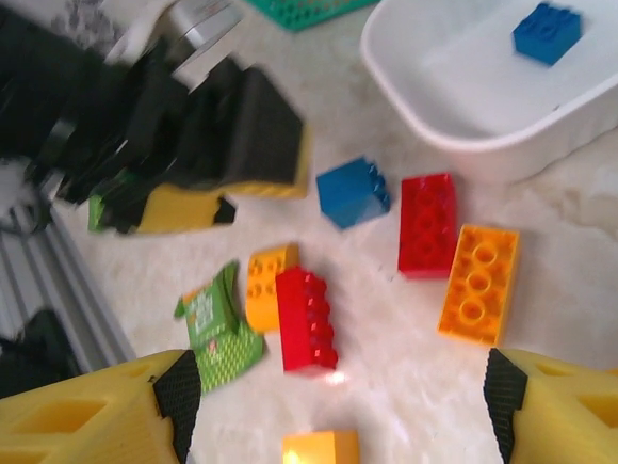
fingertip-to-red brick near (x=305, y=320) distance: 16.3 centimeters
